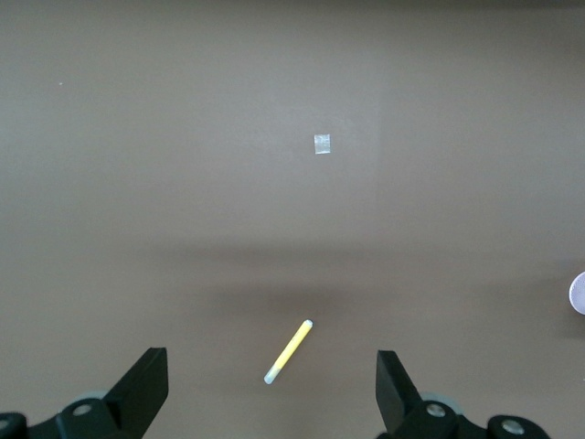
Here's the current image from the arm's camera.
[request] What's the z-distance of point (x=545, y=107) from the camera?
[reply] Estimated at 56.1 cm.
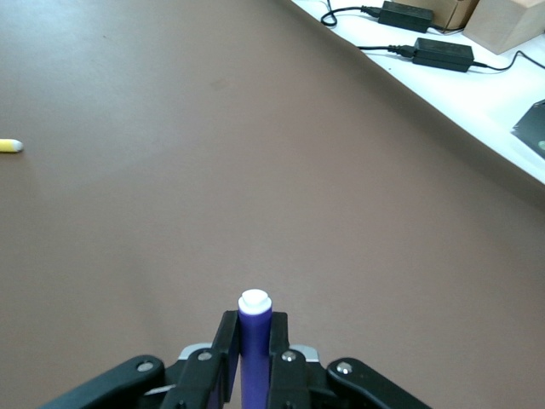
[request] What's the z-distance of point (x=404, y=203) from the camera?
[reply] Estimated at 42.9 cm.
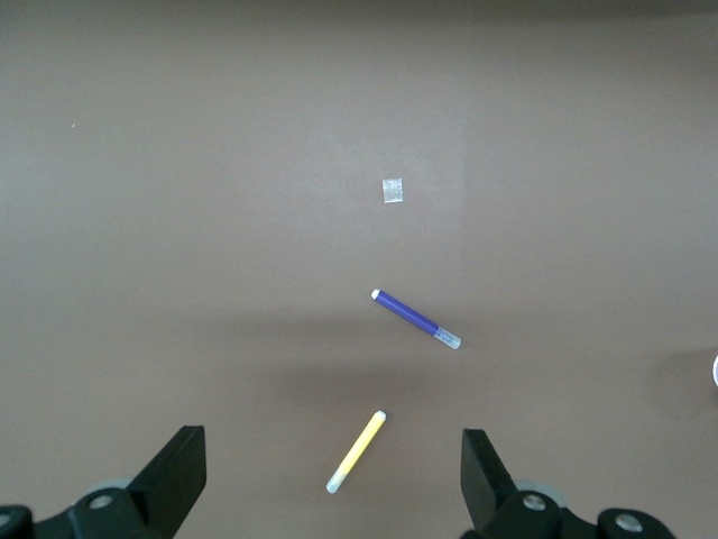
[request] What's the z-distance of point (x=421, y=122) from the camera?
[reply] Estimated at 55.1 cm.
